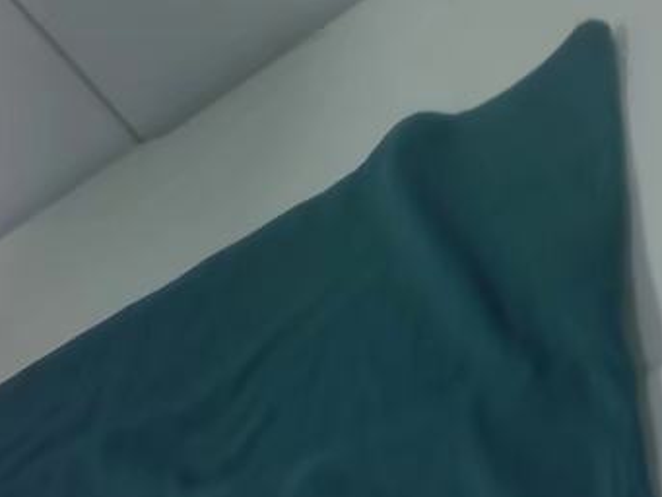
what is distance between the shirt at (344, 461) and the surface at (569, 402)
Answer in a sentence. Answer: A string stretched from the shirt at (344, 461) to the surface at (569, 402) would measure 10.3 cm.
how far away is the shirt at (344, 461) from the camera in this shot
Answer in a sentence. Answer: The depth of the shirt at (344, 461) is 46.2 cm.
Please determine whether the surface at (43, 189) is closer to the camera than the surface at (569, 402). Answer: no
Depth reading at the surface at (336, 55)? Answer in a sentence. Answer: The z-distance from the camera to the surface at (336, 55) is 88.6 cm.
